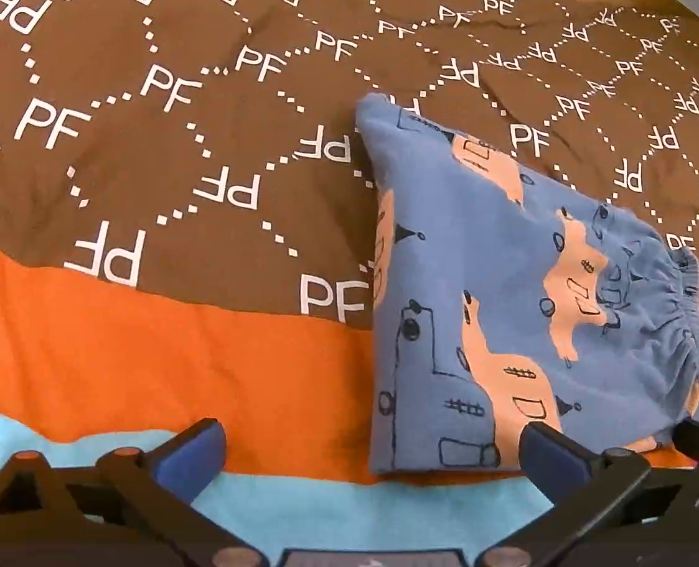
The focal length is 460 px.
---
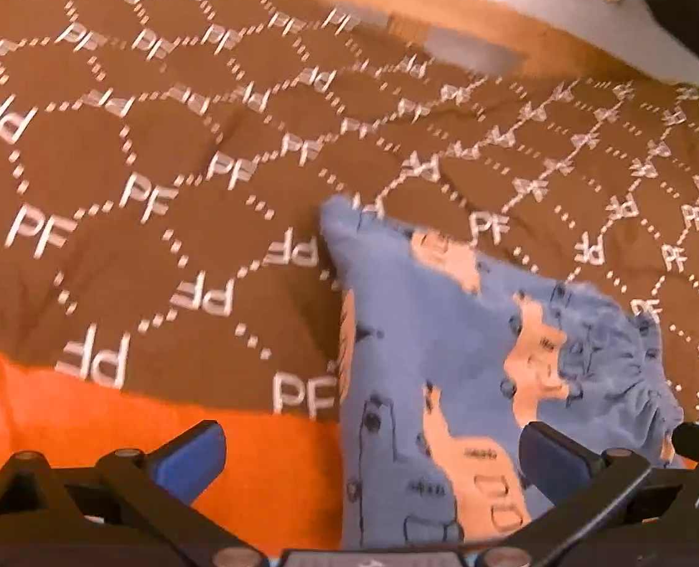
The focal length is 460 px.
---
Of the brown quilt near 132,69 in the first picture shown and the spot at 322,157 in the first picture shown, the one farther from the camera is the spot at 322,157 in the first picture shown.
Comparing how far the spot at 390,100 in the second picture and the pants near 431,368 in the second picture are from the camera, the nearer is the pants near 431,368 in the second picture.
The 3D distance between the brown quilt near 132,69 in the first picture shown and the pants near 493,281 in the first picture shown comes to 20.8 centimetres.
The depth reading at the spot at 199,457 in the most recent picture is 11.5 centimetres.
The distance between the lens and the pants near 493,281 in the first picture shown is 19.5 centimetres.
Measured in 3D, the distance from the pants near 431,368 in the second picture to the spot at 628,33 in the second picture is 69.2 centimetres.
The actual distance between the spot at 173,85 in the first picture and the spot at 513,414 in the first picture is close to 22.8 centimetres.
